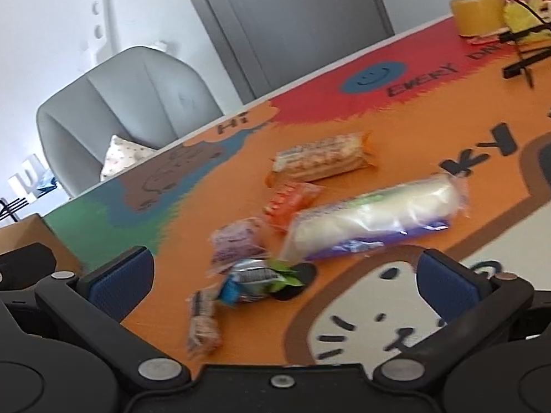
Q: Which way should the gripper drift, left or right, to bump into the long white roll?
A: right
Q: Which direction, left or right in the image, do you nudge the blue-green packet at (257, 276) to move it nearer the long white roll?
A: right
